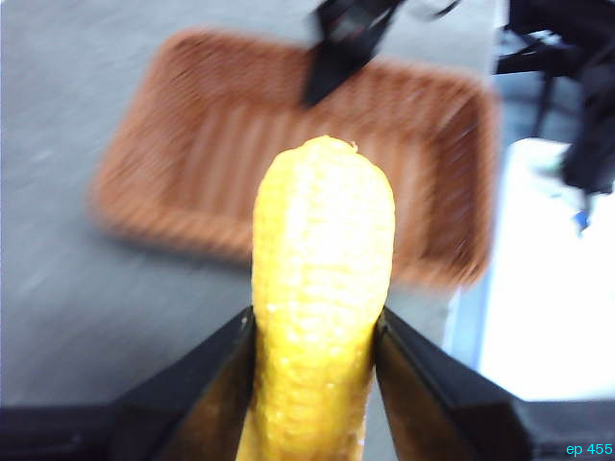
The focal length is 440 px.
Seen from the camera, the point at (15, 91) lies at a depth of 603mm.
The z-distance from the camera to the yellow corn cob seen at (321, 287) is 111mm.
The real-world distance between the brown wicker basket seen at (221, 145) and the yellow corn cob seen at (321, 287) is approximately 405mm.
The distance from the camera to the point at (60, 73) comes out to 616mm.
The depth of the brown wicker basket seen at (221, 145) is 486mm.
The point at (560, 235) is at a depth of 450mm.
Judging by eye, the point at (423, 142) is 498mm from the camera.
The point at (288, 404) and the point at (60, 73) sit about 667mm from each other.
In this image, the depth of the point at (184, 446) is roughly 82mm.
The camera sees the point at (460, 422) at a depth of 80mm.
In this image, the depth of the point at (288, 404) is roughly 115mm.
